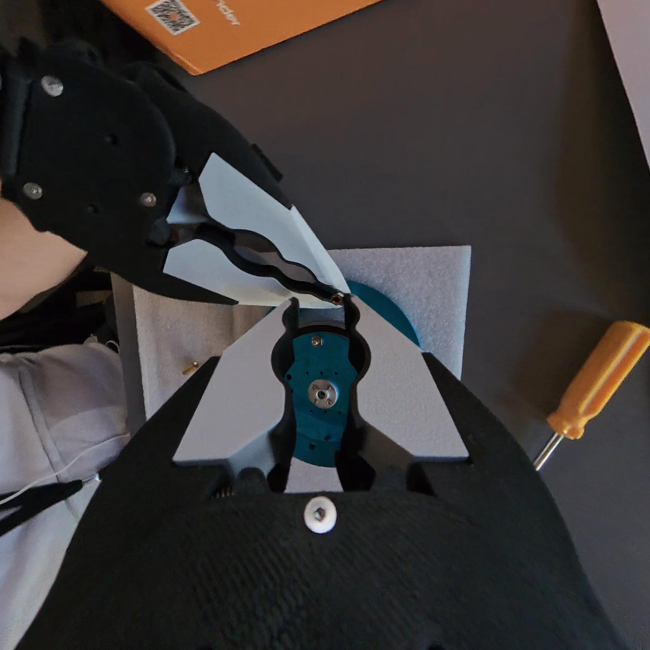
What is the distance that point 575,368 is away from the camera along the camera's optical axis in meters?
0.159

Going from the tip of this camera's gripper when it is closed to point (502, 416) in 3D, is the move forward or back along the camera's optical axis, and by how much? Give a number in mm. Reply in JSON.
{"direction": "forward", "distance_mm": 22}

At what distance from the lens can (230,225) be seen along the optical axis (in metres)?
0.135

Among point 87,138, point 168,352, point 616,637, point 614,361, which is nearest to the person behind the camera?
point 616,637

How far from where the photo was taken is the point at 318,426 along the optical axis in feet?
0.610

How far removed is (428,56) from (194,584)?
0.241m

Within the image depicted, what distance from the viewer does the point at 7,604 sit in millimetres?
258

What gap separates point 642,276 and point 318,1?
0.234 metres

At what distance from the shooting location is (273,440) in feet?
0.229

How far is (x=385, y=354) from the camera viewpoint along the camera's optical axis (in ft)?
0.312

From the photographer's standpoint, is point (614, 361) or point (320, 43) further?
point (320, 43)

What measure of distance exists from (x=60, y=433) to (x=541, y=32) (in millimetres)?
537

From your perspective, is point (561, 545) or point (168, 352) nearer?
point (561, 545)

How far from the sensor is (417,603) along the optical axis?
0.040m

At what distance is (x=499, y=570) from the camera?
4.3 cm

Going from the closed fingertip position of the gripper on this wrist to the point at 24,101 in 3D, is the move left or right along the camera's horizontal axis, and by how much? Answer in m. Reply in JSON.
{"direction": "left", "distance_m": 0.107}

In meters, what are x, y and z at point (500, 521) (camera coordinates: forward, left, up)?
(0.052, -0.034, -0.038)

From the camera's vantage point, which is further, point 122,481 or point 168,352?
point 168,352

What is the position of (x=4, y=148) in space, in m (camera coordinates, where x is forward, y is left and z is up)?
(0.102, 0.120, 0.066)

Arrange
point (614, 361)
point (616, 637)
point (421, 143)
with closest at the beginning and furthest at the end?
1. point (616, 637)
2. point (614, 361)
3. point (421, 143)

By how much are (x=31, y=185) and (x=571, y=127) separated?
0.255 meters

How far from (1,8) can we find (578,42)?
1.490 feet

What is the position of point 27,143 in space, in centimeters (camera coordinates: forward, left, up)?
(10.4, 11.4, 7.0)

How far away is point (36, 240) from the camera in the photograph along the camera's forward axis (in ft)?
0.707

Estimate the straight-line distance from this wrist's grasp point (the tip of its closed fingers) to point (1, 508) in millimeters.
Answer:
393

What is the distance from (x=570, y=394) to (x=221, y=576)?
191mm

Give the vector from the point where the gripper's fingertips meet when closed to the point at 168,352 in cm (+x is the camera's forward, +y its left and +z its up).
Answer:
(10.0, 14.4, -3.9)
